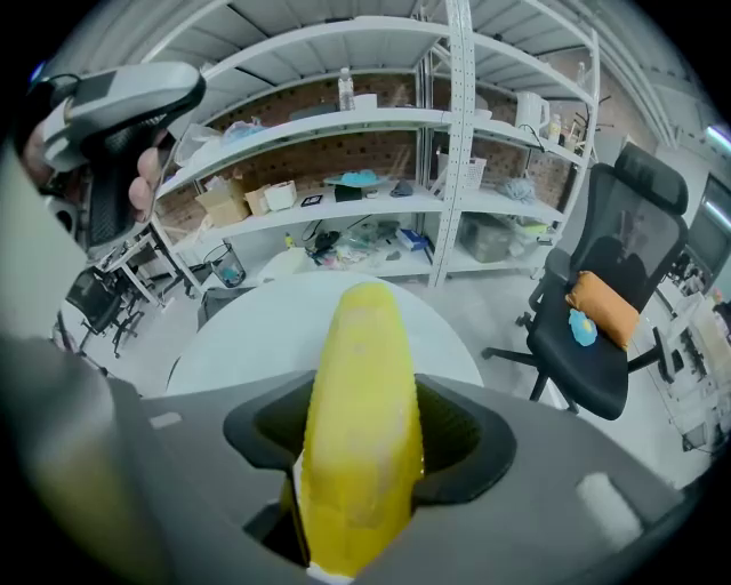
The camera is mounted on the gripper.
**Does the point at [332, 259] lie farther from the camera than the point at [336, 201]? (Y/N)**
Y

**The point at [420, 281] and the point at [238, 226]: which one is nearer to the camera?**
The point at [238, 226]

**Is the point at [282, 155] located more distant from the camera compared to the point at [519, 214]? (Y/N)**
Y

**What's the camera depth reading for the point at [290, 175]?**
About 116.1 centimetres

